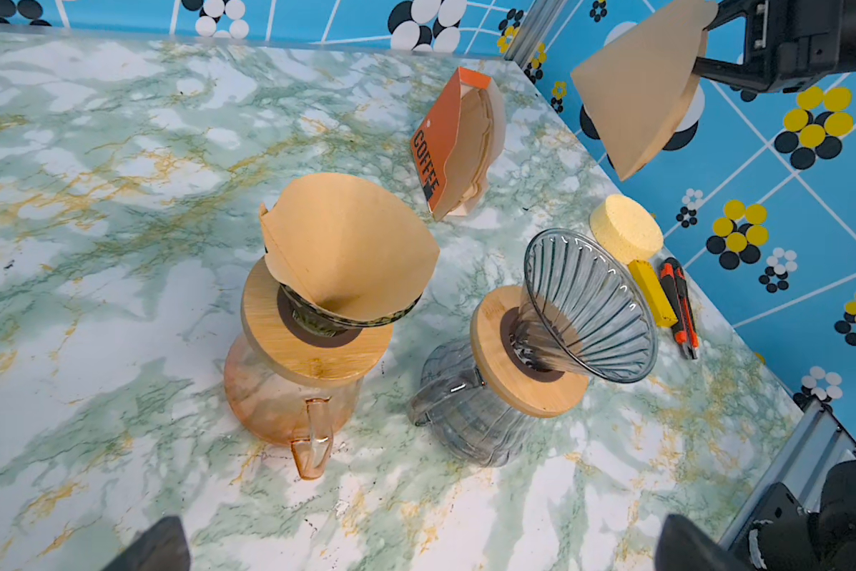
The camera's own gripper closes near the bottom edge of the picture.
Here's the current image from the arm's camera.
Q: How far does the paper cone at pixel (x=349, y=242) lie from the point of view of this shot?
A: The paper cone at pixel (x=349, y=242) sits about 311 millimeters away.
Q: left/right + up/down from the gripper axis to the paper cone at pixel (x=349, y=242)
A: To line the gripper up with the paper cone at pixel (x=349, y=242) in its own frame, it should move 42 millimeters left and 40 millimeters down.
